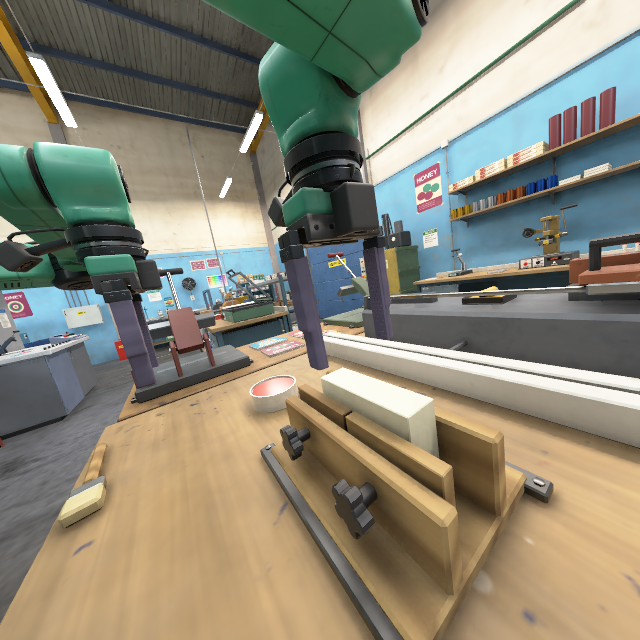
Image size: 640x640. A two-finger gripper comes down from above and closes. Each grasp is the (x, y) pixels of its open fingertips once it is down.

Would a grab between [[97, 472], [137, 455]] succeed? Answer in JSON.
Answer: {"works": false, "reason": "finger_hits_object"}

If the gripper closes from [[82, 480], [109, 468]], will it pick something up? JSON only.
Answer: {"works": true}

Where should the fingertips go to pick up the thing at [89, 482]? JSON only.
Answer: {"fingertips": [[79, 483], [110, 469]]}

